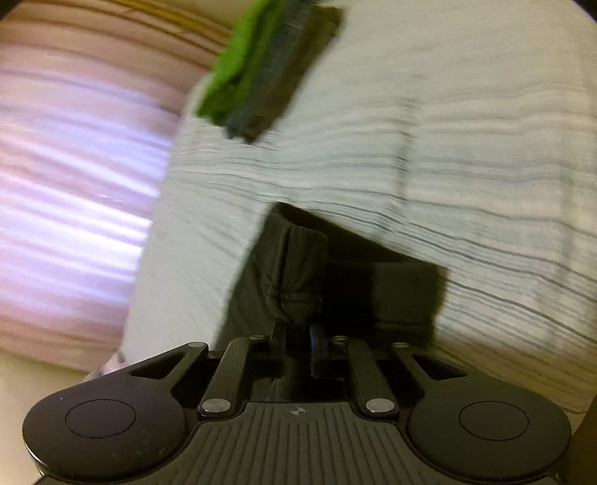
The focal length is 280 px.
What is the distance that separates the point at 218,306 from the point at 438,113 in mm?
436

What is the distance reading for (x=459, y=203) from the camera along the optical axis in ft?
0.59

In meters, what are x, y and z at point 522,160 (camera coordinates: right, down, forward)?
(0.151, -0.068, 0.136)

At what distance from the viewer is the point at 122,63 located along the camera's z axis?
3.942ft

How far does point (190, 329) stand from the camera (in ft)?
1.82

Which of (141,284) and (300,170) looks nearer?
(300,170)

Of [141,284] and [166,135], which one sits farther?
[166,135]

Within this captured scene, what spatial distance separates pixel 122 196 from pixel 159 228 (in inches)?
34.22

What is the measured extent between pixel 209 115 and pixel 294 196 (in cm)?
24.6

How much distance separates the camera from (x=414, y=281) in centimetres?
16.3

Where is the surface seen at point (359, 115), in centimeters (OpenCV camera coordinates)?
(6.6, -16.1, 27.5)

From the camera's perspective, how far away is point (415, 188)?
0.21m

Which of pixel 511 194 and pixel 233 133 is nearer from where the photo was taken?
pixel 511 194

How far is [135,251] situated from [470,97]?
199.7 centimetres

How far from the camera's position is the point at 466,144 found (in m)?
0.18

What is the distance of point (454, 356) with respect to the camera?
0.512 feet

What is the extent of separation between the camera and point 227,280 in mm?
466
